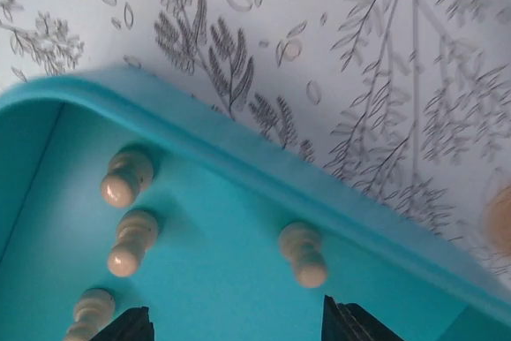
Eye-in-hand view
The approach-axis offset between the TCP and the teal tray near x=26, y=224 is 5.2 cm.
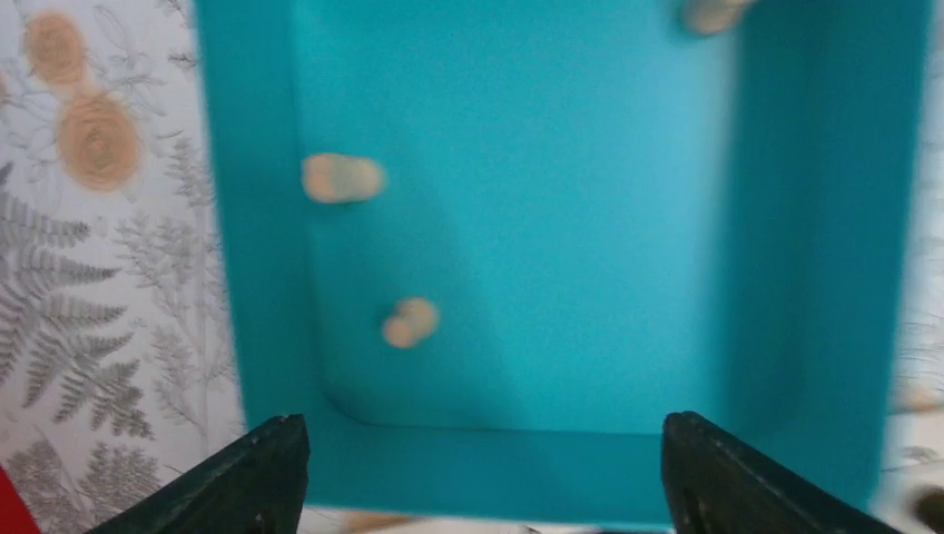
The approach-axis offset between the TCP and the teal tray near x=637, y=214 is 9.5 cm.
